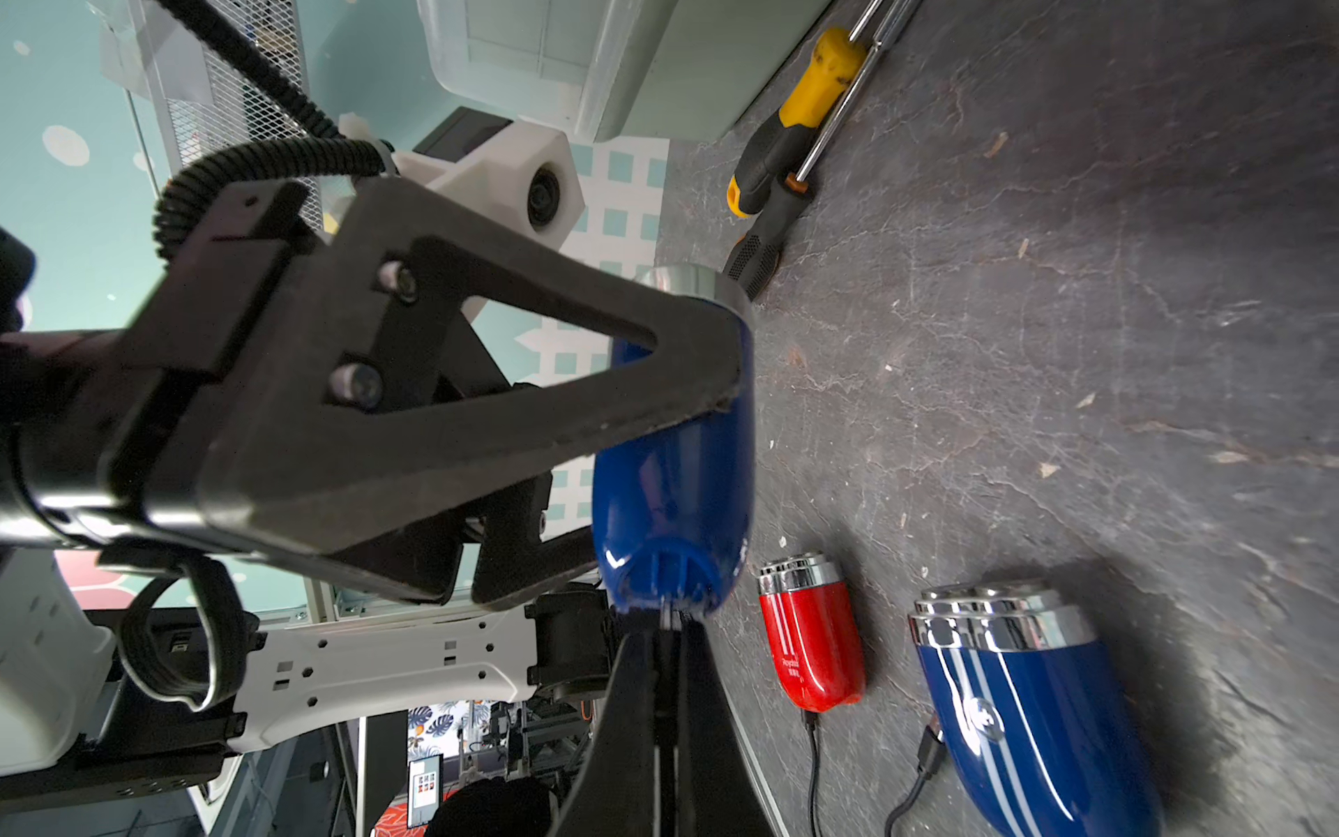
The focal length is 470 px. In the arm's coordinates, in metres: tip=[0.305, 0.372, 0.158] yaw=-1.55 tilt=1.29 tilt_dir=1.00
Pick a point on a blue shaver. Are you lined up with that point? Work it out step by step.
Blue shaver: at (1025, 690)
Going straight down, the gripper lands at: (1069, 610)
Gap right in the image: about -0.007 m
Gap up in the image: about -0.023 m
Image right, in the arm's axes = (cos(yaw), sin(yaw)) = (cos(-1.55), sin(-1.55)) = (0.021, -1.000)
Image up, in the arm's axes = (-sin(yaw), cos(yaw)) = (1.000, 0.021)
Move = gap right * image right + gap up * image up = -0.007 * (0.021, -1.000) + (-0.023) * (1.000, 0.021) = (-0.023, 0.007) m
New position = tip + move = (0.305, 0.372) + (-0.023, 0.007) = (0.282, 0.379) m
Distance to move = sqrt((-0.023)^2 + 0.007^2) = 0.024 m
Lined up (within 0.02 m)? 0.024 >= 0.02, so no
